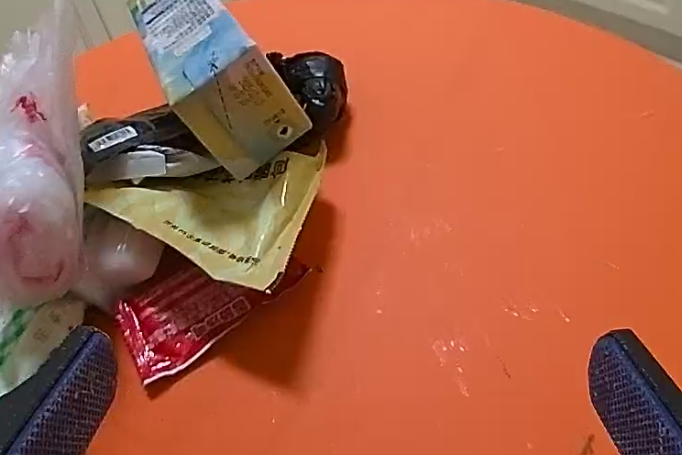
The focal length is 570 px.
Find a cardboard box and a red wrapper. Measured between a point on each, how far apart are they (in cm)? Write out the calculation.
Cardboard box: pixel (214, 72), depth ≈ 20.4 cm
Red wrapper: pixel (183, 309), depth ≈ 21.1 cm
Gap in the image plane ≈ 9.2 cm
Depth gap = 21.1 − 20.4 = 0.7 cm
Total distance = √(gap in the image plane² + depth gap²) = √(9.2² + 0.7²) = 9.2 cm
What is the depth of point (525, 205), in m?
0.226
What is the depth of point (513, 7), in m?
0.328
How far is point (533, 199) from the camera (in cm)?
22.7
